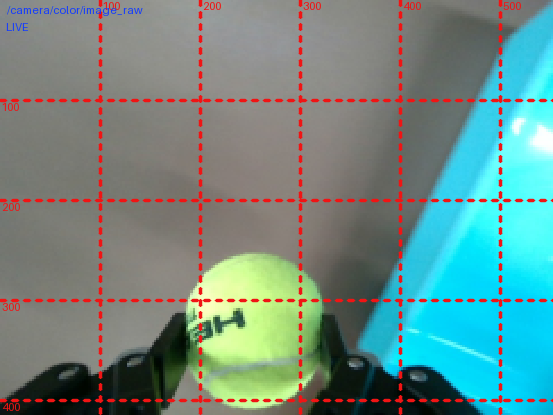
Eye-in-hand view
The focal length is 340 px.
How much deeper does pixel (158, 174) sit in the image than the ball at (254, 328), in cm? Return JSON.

{"result_cm": 18.8}

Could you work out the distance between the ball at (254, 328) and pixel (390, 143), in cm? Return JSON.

{"result_cm": 20.2}

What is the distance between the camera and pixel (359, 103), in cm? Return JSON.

{"result_cm": 26.8}

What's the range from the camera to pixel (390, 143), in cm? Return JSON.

{"result_cm": 27.2}

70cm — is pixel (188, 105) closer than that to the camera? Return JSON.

{"result": true}

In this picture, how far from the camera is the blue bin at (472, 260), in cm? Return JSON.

{"result_cm": 28.8}

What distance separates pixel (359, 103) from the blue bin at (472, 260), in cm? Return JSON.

{"result_cm": 16.6}

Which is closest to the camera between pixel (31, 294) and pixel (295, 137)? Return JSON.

{"result": "pixel (295, 137)"}

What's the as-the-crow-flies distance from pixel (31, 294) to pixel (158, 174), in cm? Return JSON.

{"result_cm": 22.6}

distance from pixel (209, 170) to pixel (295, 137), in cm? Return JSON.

{"result_cm": 8.4}

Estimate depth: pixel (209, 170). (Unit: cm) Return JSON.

{"result_cm": 30.5}

